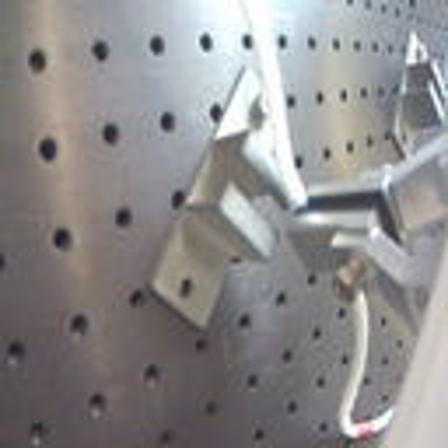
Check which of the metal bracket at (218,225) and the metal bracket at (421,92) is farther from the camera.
That would be the metal bracket at (421,92).

